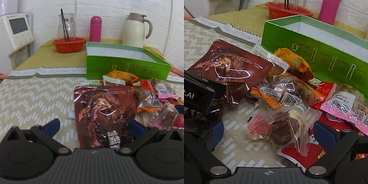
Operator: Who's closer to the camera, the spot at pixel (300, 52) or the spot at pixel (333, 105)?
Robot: the spot at pixel (333, 105)
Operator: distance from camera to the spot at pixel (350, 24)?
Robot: 0.595 meters
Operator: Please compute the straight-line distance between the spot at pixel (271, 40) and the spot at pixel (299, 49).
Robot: 0.061 meters
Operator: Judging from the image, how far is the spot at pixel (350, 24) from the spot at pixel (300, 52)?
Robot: 0.438 meters
